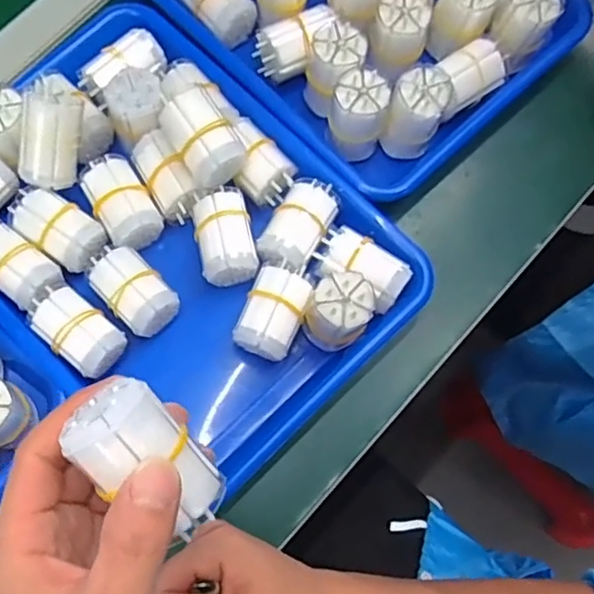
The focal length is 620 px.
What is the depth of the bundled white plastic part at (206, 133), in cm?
43.0
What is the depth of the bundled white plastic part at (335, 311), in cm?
41.8
